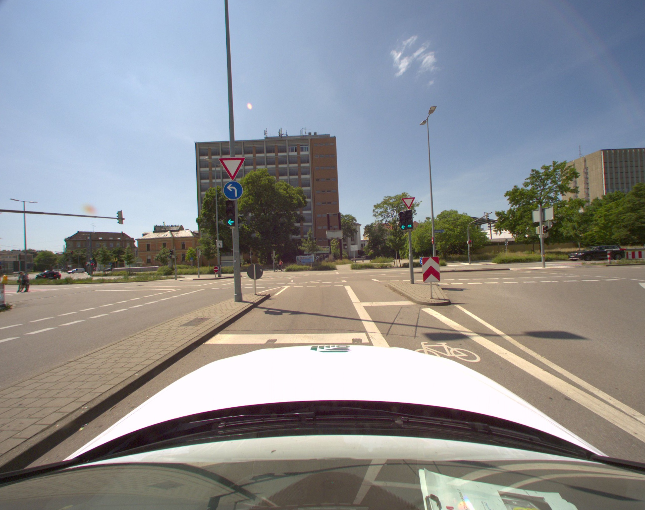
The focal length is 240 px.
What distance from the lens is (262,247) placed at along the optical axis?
148 feet

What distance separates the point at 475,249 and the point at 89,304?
48998 mm

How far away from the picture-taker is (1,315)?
884 cm

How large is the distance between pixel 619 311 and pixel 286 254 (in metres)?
50.6

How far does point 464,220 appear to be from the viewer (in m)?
34.7

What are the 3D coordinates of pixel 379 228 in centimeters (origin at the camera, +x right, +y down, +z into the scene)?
(1595, -750, 7292)

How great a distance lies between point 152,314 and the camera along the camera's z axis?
687 cm

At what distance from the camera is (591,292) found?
7.73m

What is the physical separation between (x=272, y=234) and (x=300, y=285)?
35790mm

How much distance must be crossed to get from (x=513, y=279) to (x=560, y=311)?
619cm

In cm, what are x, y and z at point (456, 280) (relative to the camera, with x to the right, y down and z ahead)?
(623, 129, 1158)

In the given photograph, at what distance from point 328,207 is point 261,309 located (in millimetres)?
68530

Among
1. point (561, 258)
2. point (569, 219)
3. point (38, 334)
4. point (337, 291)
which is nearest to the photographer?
point (38, 334)

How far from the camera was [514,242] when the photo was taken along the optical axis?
4933 centimetres

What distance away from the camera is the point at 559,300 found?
6.85 metres

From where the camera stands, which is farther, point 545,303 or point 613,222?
point 613,222

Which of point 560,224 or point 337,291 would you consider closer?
point 337,291

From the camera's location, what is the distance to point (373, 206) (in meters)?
62.2

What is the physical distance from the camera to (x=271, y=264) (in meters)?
50.8

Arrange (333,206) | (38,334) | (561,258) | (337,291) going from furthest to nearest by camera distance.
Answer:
1. (333,206)
2. (561,258)
3. (337,291)
4. (38,334)

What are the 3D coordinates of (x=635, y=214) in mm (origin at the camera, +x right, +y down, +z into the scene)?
(50306, -6268, 39389)

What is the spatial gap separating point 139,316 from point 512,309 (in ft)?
32.6
